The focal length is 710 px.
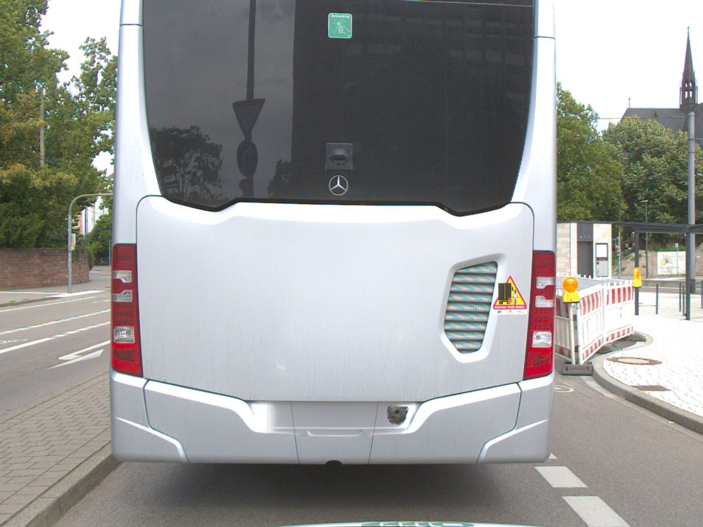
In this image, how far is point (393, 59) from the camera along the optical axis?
3758 mm

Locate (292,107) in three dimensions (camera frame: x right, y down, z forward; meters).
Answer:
(-0.31, -0.79, 3.79)

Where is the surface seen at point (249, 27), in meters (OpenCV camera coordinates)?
(-0.55, -1.22, 3.87)

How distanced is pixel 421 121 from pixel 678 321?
15.8 meters

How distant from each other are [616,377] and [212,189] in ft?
22.1

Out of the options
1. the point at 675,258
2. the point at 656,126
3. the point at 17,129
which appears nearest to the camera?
the point at 17,129

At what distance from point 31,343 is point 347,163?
42.2ft

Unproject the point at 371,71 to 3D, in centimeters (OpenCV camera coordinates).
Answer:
(10, -98, 379)

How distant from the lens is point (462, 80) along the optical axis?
12.3 feet

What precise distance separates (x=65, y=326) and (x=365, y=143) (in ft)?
56.6

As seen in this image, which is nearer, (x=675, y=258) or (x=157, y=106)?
(x=157, y=106)

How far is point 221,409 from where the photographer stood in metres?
3.75

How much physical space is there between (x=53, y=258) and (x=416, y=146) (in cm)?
4710

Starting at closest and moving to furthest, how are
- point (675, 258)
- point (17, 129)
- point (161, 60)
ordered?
point (161, 60) < point (17, 129) < point (675, 258)

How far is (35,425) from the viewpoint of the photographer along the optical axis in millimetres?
6189

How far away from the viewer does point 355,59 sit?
150 inches

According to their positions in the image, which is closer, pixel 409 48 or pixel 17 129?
pixel 409 48

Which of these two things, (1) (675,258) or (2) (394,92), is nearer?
(2) (394,92)

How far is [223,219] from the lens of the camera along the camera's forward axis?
150 inches

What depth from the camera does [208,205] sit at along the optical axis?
12.6ft

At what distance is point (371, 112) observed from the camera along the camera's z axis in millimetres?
3815

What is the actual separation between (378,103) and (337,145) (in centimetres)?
31

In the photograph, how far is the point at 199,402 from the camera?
379 centimetres
